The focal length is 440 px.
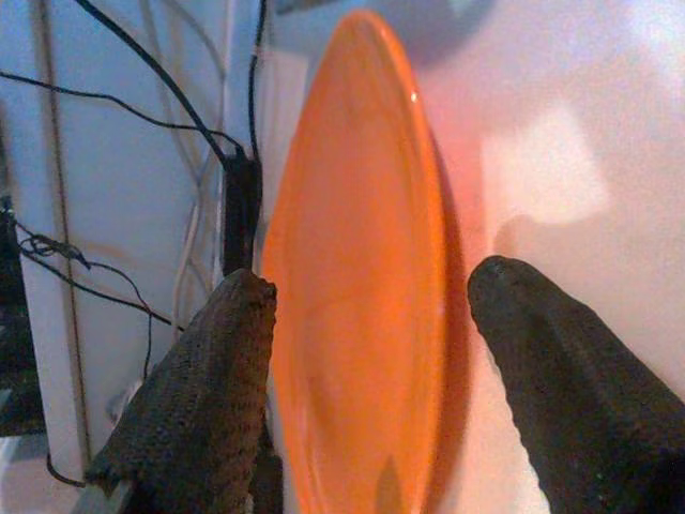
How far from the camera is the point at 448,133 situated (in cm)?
13.2

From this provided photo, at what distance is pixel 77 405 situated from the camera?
0.55 metres

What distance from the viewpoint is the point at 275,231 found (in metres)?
0.33

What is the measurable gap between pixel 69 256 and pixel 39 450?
38.9 cm

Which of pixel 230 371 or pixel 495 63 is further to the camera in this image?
pixel 495 63

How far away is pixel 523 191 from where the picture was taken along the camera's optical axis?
0.353 feet

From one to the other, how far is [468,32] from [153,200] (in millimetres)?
427

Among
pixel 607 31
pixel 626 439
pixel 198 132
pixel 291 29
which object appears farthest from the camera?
pixel 198 132

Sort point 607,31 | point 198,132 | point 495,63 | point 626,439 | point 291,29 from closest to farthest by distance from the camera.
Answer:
point 626,439, point 607,31, point 495,63, point 291,29, point 198,132

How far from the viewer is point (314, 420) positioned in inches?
10.03

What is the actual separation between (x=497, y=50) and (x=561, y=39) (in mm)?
21

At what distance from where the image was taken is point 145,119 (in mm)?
430

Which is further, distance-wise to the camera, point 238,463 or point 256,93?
point 256,93

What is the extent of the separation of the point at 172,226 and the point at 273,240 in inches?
8.48

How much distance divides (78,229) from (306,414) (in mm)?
352

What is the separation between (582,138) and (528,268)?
3.0 centimetres

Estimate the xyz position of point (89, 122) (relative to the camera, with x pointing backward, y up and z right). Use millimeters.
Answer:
(-415, 132, -254)

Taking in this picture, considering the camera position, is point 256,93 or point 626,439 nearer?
point 626,439

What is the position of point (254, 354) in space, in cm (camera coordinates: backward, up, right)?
(-8.4, -1.9, -1.8)

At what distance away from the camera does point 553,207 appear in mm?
99

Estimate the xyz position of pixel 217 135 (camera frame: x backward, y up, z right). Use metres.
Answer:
(-0.461, 0.131, -0.141)

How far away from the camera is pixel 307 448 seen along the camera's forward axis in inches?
10.15

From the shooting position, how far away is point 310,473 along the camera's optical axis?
0.815ft
